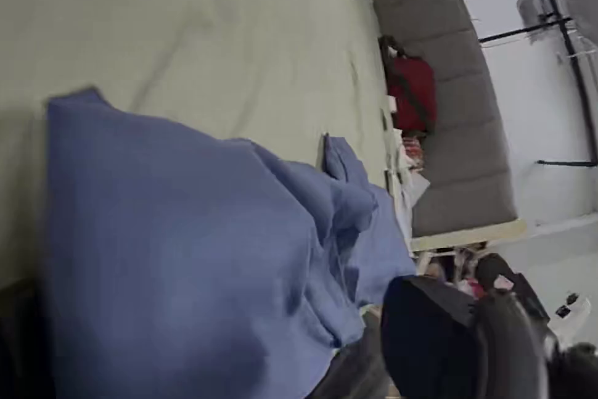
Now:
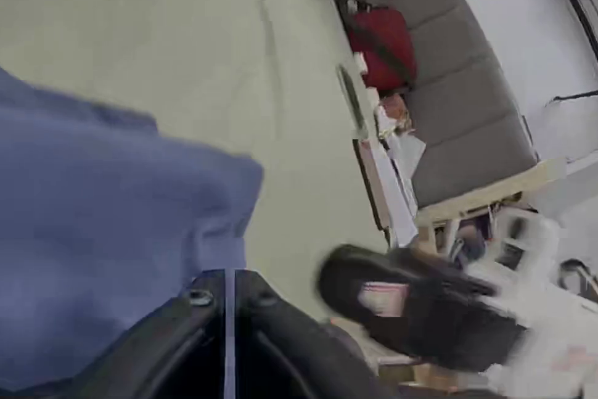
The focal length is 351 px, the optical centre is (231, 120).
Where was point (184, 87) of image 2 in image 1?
[326, 120]
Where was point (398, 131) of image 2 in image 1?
[411, 169]
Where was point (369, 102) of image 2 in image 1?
[394, 141]
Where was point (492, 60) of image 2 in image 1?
[500, 124]
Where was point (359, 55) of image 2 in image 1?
[392, 98]
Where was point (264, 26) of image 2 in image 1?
[350, 70]
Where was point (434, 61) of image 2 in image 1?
[451, 115]
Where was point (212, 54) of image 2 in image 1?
[334, 94]
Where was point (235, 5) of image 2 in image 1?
[339, 52]
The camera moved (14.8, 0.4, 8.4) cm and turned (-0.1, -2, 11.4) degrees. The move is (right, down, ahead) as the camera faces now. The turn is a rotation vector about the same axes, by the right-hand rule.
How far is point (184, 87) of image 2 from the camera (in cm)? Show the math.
Same point in image 1: (326, 120)
Lens distortion: small
Without the rotation = (326, 120) rotated by (0.1, 2, -11.4) degrees = (337, 99)
Parallax in x = 337 - 184 = 153 px
Pixels from centre = 337 - 231 = 106 px
Depth = (focal length * move right - pixels from centre * move ahead) / parallax = (351 * 14.8 - 106 * 8.4) / 153 = (5194.8 - 890.4) / 153 = 4304.4 / 153 = 28.1 cm
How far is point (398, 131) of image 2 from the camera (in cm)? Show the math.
Same point in image 1: (411, 169)
Lens distortion: too large to triangulate
Depth by eye ≈ 81.1 cm
